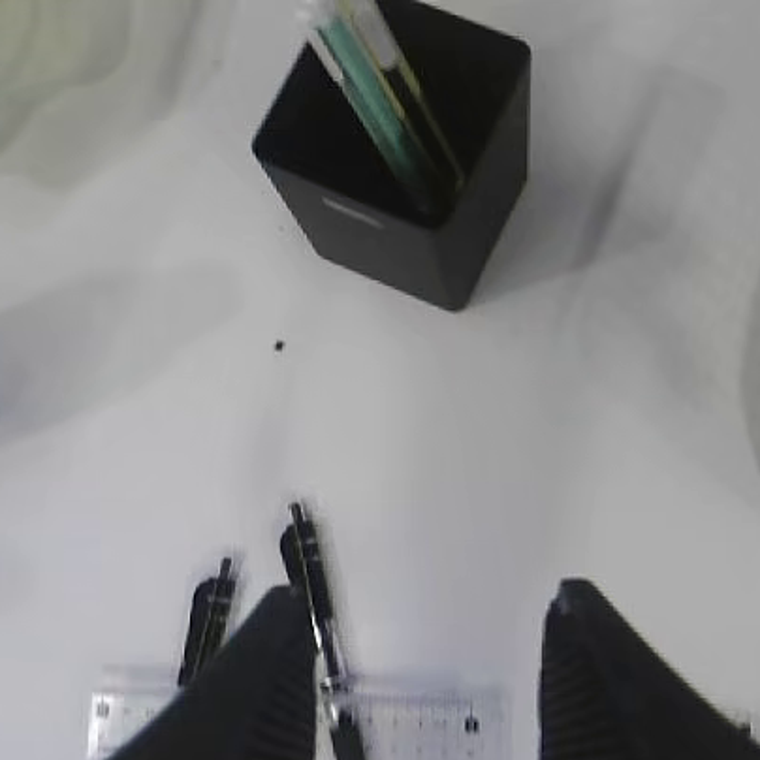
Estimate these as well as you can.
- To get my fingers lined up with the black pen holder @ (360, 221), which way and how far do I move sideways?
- Left: 17 millimetres.
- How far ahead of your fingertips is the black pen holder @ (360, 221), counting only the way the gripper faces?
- Approx. 223 millimetres.
